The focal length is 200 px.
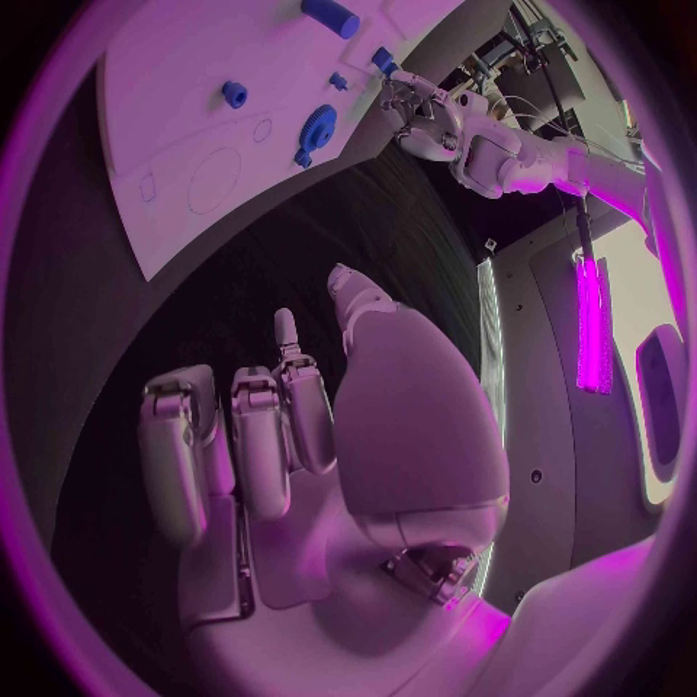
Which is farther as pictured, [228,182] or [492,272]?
[492,272]

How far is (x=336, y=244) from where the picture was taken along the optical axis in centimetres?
78.2

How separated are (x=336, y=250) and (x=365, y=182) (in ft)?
1.998

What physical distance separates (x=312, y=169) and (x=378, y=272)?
64.9 cm

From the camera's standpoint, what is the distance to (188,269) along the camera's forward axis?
218 millimetres

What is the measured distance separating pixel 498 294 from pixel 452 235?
82.4 centimetres

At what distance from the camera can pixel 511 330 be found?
1570 mm

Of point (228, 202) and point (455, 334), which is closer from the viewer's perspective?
point (228, 202)

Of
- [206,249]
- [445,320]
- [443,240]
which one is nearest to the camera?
[206,249]

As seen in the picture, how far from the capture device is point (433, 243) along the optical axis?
60.28 inches

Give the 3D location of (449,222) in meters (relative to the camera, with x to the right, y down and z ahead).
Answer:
(1.363, -1.286, 2.097)

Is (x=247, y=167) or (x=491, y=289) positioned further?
(x=491, y=289)

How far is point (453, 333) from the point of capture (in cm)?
137.7

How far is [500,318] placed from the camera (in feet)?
5.787

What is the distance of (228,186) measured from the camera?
0.544ft

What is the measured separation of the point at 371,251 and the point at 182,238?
886 mm

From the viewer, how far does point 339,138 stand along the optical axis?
0.938ft

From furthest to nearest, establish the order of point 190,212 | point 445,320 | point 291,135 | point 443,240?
point 443,240, point 445,320, point 291,135, point 190,212

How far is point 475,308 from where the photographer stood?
6.458 ft

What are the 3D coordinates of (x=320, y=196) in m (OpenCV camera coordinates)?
(-0.101, -0.543, 0.775)

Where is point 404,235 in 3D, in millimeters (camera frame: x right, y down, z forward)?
(418, -612, 1212)

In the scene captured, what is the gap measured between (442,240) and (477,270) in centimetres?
143.3

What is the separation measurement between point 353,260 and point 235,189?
0.694 meters
